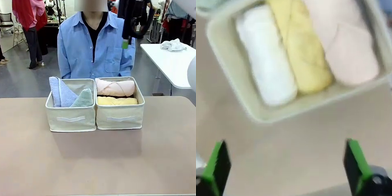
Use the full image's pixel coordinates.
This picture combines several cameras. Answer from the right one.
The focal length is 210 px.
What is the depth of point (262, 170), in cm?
60.6
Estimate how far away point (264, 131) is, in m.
0.557
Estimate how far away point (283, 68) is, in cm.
41.6
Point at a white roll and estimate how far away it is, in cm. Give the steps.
Location: (265, 63)
Endpoints: (250, 9), (283, 104)
Size in the image = √((283 − 250)² + (104 − 9)²) = 101 px
Real size ≈ 20.2 cm
Distance from the camera = focal length × real size / size in the image = 210 × 20.2 / 101 = 42.0 cm
